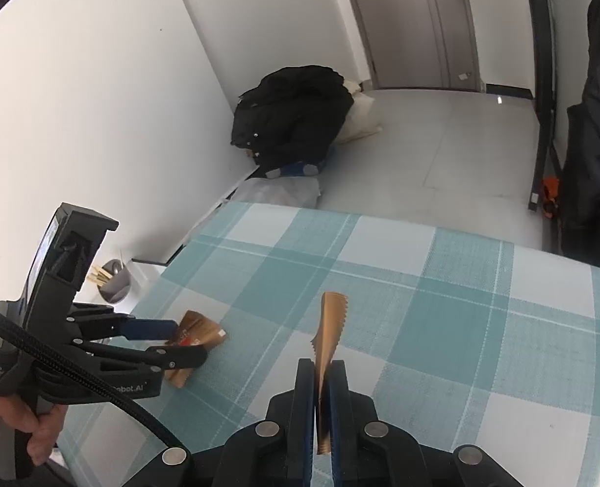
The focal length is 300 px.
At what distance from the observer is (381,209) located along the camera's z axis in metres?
0.996

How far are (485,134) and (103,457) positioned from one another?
1.669 m

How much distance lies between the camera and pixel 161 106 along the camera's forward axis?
3.030 feet

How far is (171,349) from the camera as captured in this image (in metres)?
0.199

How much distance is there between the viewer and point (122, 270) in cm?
74.3

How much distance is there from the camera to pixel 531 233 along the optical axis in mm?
713

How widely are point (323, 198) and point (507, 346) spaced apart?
1018 millimetres

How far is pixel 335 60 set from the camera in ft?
5.991

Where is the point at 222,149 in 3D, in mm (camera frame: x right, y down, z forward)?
(-321, -397, 1186)

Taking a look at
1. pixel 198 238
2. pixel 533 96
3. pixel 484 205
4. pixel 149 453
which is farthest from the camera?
pixel 533 96

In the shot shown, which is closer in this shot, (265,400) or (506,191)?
(265,400)

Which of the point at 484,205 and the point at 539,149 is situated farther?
the point at 484,205

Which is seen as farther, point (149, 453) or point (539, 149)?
point (539, 149)

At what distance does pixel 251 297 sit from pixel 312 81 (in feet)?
3.329

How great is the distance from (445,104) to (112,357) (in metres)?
2.022

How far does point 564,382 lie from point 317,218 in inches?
10.46

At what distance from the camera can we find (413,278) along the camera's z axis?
221mm

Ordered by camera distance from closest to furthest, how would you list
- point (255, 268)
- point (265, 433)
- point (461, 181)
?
point (265, 433) < point (255, 268) < point (461, 181)

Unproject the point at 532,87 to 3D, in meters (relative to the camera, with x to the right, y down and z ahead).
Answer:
(1.532, -1.170, 1.414)

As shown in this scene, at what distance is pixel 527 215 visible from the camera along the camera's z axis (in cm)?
76.5

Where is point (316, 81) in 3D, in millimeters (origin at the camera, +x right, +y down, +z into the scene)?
(51, -624, 1034)

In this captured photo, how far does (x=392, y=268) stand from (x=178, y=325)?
0.642 feet

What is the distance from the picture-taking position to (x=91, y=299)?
0.797m
